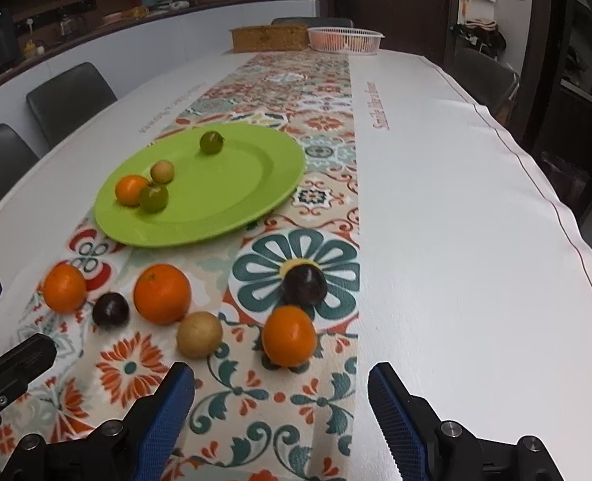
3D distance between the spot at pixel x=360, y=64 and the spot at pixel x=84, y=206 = 75.0 cm
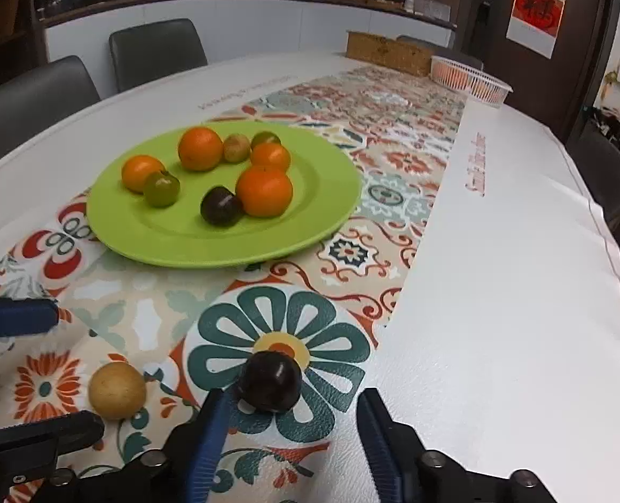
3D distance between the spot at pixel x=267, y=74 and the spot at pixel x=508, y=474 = 72.7 cm
